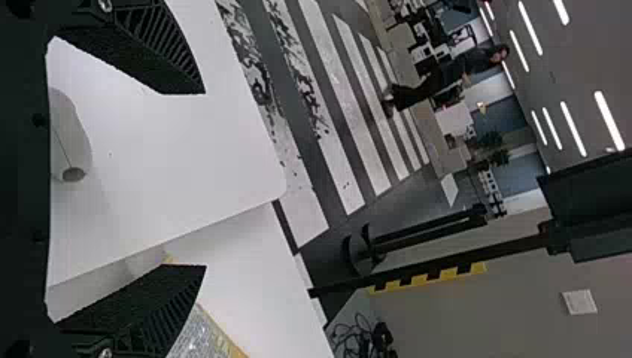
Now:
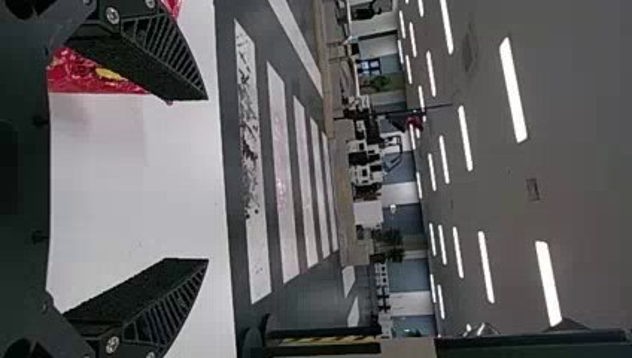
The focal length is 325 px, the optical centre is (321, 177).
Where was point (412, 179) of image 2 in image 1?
[498, 71]
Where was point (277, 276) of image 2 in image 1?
[368, 189]
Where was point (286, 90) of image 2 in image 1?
[323, 10]
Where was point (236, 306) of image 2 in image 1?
[330, 219]
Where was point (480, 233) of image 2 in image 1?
[597, 94]
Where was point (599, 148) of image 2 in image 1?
out of view
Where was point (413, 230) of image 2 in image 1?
[513, 126]
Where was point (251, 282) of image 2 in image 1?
[341, 196]
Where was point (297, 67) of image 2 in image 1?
out of view
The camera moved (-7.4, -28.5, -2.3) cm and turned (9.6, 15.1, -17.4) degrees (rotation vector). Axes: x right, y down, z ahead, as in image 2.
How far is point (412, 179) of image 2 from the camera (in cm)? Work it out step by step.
In image 1: (498, 71)
Lens distortion: small
Without the rotation = (498, 71) rotated by (-9.6, -15.1, 17.4) degrees = (409, 174)
Disparity in y = 174 - 179 = -5 px, too small to triangulate
Depth ≈ 1418.2 cm
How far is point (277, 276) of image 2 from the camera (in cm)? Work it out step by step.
In image 1: (368, 189)
Lens distortion: small
Without the rotation = (368, 189) rotated by (-9.6, -15.1, 17.4) degrees = (269, 245)
Disparity in y = 245 - 276 = -31 px
Pixels from centre = 245 - 177 = 68 px
Depth = (focal length · move down - pixels from centre · move ahead) / disparity = (325 · (-28.5) - 68 · (-2.3)) / (-31) = (-9262.5 - (-156.4)) / (-31) = -9106.1 / (-31) = 293.7 cm
